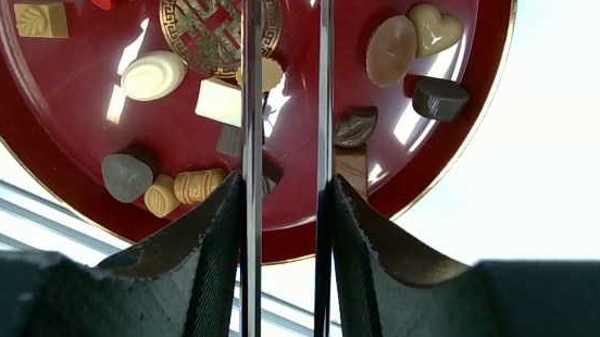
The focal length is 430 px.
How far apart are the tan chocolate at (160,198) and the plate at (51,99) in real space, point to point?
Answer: Roughly 9.2 cm in a straight line.
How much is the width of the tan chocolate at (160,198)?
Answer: The tan chocolate at (160,198): about 2.0 cm.
